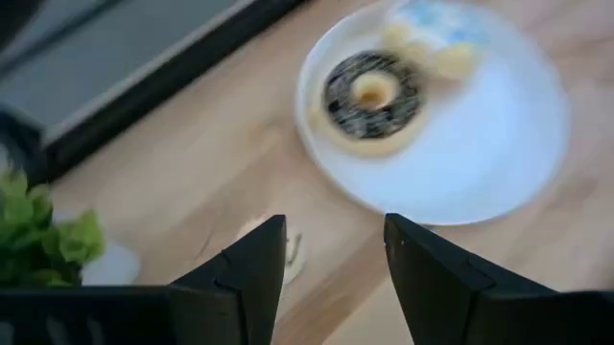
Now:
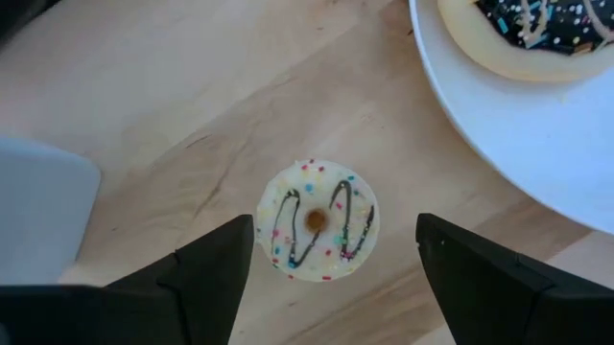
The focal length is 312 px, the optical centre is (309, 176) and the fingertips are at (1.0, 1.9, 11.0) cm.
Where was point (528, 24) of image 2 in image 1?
[354, 129]
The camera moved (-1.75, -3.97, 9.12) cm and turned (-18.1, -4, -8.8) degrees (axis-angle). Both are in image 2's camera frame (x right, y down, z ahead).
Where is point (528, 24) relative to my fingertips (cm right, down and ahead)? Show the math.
In image 1: (354, 129)
Lens distortion: small
Without the rotation = (354, 129) rotated by (18.1, 4, 8.8) degrees = (398, 29)
Disparity in x = 398 - 528 = -130 px
Pixels from centre = 398 - 309 = 89 px
Depth = (focal length * move right - pixels from centre * move ahead) / disparity = (312 * (-1.75) - 89 * 9.12) / (-130) = (-546 - 811.68) / (-130) = -1357.68 / (-130) = 10.4 cm
Right of the camera ≈ 7.4 cm
Down from the camera ≈ -5.2 cm
Offset = (right, down, depth) - fingertips = (7.4, -5.2, 10.4) - (1.0, 1.9, 11.0) = (6.4, -7.1, -0.6) cm
Would closing now pinch that exact spot? no
